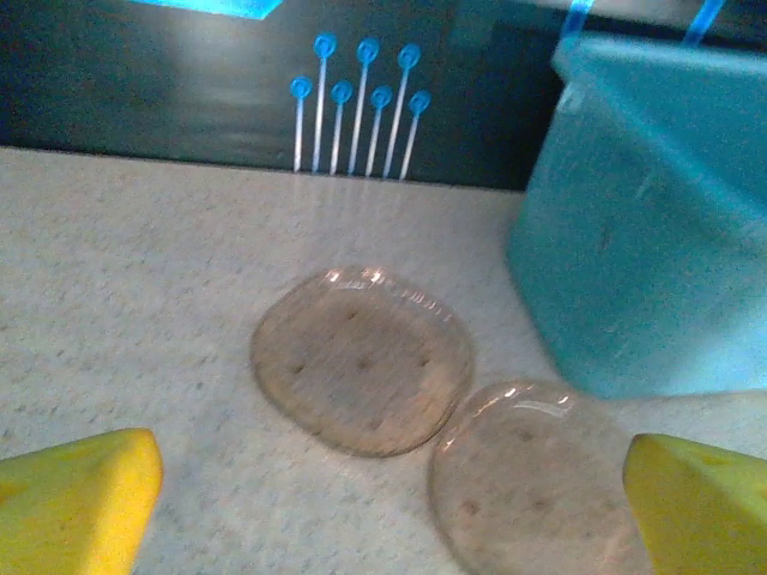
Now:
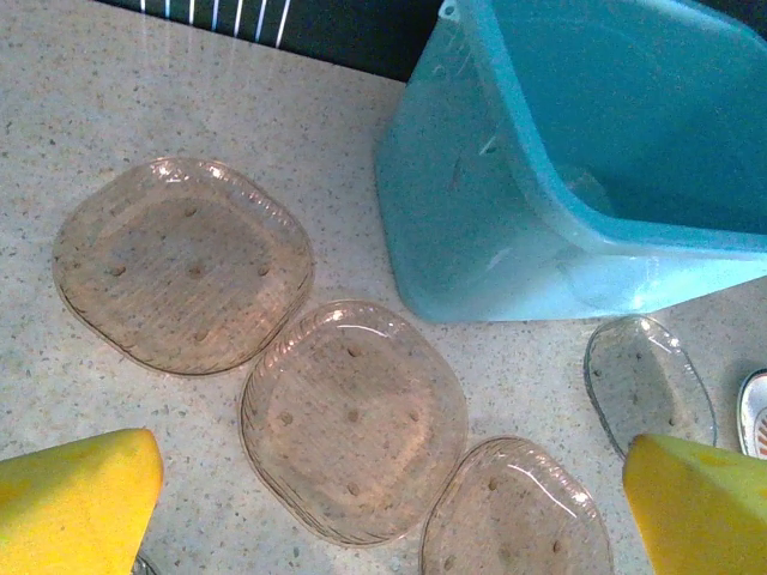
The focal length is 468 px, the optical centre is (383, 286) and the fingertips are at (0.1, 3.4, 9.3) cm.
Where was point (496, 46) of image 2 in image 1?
[628, 109]
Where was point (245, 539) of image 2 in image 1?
out of view
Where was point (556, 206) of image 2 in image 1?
[747, 216]
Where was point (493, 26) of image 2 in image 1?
[619, 98]
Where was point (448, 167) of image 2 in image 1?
[595, 229]
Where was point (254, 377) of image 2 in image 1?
[433, 463]
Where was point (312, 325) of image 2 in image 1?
[481, 407]
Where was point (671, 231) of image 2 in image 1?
out of view
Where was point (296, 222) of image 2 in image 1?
[451, 313]
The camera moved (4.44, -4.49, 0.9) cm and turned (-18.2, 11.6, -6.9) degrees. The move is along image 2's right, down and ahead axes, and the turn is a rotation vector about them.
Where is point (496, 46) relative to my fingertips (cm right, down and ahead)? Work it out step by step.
Match in image 1: (628, 109)
Lens distortion: small
Without the rotation = (628, 109) rotated by (18.2, -11.6, 6.9) degrees = (578, -32)
Disparity in x = 578 - 496 = 82 px
Pixels from centre = 578 - 383 = 195 px
Depth = (focal length · move right - pixels from centre · move ahead) / disparity = (468 · 4.44 - 195 · 0.9) / 82 = (2077.92 - 175.5) / 82 = 1902.42 / 82 = 23.2 cm
Right of the camera ≈ 5.7 cm
Down from the camera ≈ -12.1 cm
Offset = (right, down, depth) - fingertips = (5.7, -12.1, 23.2) - (0.1, 3.4, 9.3) = (5.6, -15.5, 13.9) cm
Would closing now pinch that exact spot? no
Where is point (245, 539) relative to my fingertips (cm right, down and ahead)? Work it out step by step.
Match in image 1: out of view, so can't triangulate
Estimated depth ≈ 26.4 cm
Right of the camera ≈ -7.9 cm
Down from the camera ≈ 14.4 cm
Offset = (right, down, depth) - fingertips = (-7.9, 14.4, 26.4) - (0.1, 3.4, 9.3) = (-8.0, 11.0, 17.1) cm
Would closing now pinch that exact spot? no
